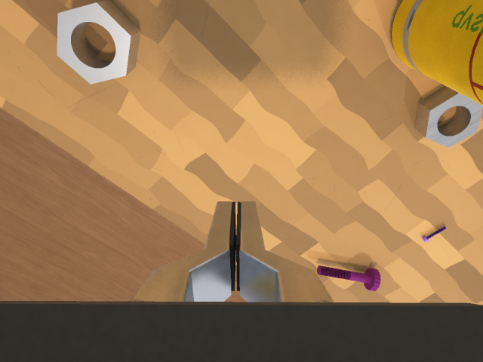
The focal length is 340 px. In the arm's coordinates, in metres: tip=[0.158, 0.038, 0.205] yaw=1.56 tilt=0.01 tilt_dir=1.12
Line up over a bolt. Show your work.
Bolt: pixel (366, 277)
Where the gripper would land: (239, 105)
Gap right in the picture ≈ 0.108 m
Gap up in the picture ≈ -0.150 m
Picture right, in the arm's axes = (cos(yaw), sin(yaw)) = (cos(1.56), sin(1.56)) = (0.011, 1.000)
Picture up, in the arm's axes = (-sin(yaw), cos(yaw)) = (-1.000, 0.011)
Move = gap right × picture right + gap up × picture up = 0.108 × (0.011, 1.000) + (-0.150) × (-1.000, 0.011) = (0.151, 0.106) m
Target = tip + move = (0.158, 0.038) + (0.151, 0.106) = (0.309, 0.144) m
Length of the move = √(0.151² + 0.106²) = 0.184 m
Lined up already (within 0.02 m)? 0.184 ≥ 0.02, so no
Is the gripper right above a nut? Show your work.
Nut: pixel (80, 49)
Where the gripper would land: (239, 105)
Gap right in the picture ≈ -0.091 m
Gap up in the picture ≈ 0.039 m
Picture right, in the arm's axes = (cos(yaw), sin(yaw)) = (cos(1.56), sin(1.56)) = (0.011, 1.000)
Picture up, in the arm's axes = (-sin(yaw), cos(yaw)) = (-1.000, 0.011)
Move = gap right × picture right + gap up × picture up = -0.091 × (0.011, 1.000) + 0.039 × (-1.000, 0.011) = (-0.040, -0.091) m
Target = tip + move = (0.158, 0.038) + (-0.040, -0.091) = (0.118, -0.053) m
Length of the move = √((-0.040)² + (-0.091)²) = 0.099 m
Lined up (within 0.02 m)? 0.099 ≥ 0.02, so no
